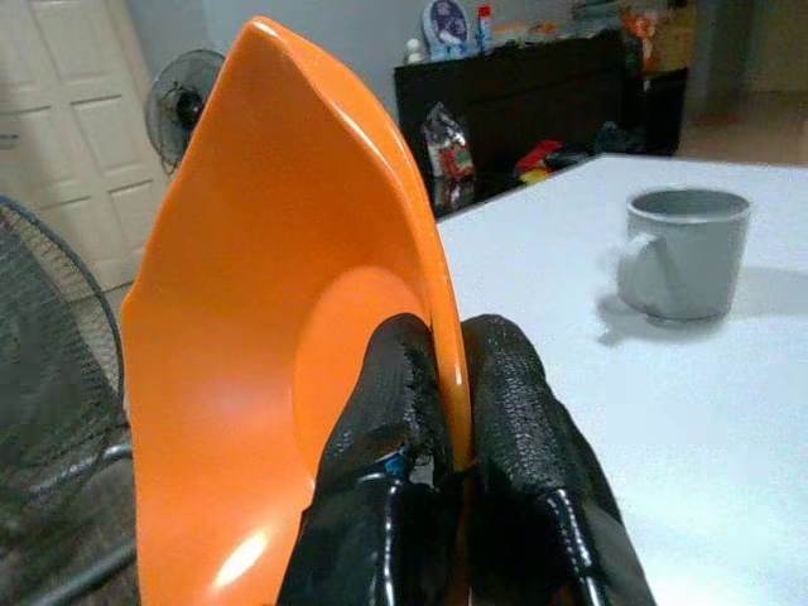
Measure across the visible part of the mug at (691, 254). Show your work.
Physical size ≈ 7.9 cm
Edges: (627, 244), (740, 262)
Apparent size = √((740 − 627)² + (262 − 244)²) = 114 px
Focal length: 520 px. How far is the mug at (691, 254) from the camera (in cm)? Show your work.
Depth = focal length × physical size ÷ apparent size = 520 × 7.9 ÷ 114 = 36.0 cm
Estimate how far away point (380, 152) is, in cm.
8.6
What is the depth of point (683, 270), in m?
0.362
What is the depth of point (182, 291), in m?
0.186
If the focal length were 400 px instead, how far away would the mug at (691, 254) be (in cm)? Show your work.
Depth = focal length × physical size ÷ apparent size = 400 × 7.9 ÷ 114 = 27.7 cm
